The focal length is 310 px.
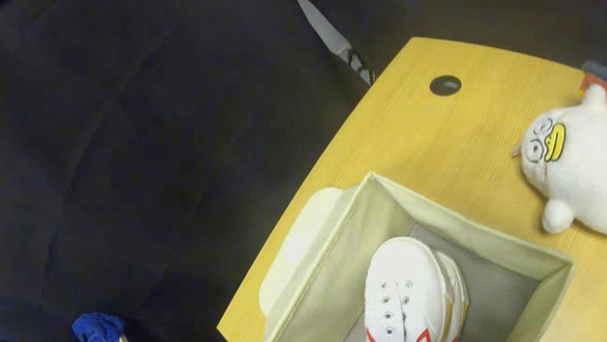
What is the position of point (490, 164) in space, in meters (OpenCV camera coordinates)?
(0.258, -0.022, 0.382)

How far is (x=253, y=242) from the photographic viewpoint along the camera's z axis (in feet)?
3.24

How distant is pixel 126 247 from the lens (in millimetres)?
762

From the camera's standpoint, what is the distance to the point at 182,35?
0.68 metres

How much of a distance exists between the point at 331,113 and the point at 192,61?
0.49m

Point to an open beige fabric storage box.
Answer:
(309,284)

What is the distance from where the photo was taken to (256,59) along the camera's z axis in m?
0.82

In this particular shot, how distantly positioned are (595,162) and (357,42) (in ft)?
2.73

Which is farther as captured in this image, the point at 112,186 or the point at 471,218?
the point at 112,186

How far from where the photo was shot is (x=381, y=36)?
2.550ft

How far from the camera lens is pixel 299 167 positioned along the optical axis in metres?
1.00

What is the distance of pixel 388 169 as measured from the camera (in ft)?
1.59

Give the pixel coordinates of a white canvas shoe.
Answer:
(402,322)

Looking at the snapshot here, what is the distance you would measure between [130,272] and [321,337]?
730mm

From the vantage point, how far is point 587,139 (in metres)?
0.22

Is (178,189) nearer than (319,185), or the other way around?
(319,185)

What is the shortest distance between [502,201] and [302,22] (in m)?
0.81

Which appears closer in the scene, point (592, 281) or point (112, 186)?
point (592, 281)

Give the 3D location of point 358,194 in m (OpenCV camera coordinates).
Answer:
(0.048, 0.023, 0.272)

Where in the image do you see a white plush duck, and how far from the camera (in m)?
[601,171], 0.199 m
